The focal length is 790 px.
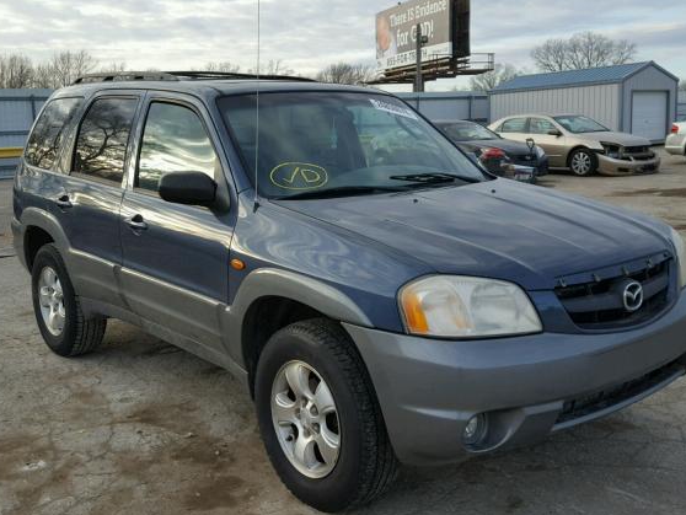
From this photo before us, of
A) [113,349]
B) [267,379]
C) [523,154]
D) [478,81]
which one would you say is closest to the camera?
[267,379]

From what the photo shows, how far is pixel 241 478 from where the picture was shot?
136 inches

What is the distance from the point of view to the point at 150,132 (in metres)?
4.16

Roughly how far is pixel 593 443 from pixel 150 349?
300cm

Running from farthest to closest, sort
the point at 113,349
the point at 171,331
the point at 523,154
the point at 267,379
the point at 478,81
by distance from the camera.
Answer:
the point at 478,81
the point at 523,154
the point at 113,349
the point at 171,331
the point at 267,379

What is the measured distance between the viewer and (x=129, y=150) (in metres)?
4.26

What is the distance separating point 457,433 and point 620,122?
26301mm

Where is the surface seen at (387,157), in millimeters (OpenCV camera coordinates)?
(231, -513, 4036)

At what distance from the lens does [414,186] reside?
379 centimetres

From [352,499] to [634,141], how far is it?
16.4m

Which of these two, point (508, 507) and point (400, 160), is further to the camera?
point (400, 160)

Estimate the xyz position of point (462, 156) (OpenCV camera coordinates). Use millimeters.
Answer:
(683, -574, 4453)

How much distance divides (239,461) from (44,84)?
2162 inches

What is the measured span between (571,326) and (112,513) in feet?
6.36

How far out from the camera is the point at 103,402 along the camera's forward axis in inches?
173

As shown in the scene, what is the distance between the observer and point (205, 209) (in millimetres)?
3592

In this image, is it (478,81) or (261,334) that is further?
(478,81)

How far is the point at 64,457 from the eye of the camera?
369 cm

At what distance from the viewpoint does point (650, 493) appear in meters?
3.17

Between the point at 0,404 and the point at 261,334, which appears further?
the point at 0,404

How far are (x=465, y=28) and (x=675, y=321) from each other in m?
46.8

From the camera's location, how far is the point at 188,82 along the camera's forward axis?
13.4ft

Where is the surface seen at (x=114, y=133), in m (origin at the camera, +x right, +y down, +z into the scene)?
(-1.29, -0.70, 4.46)
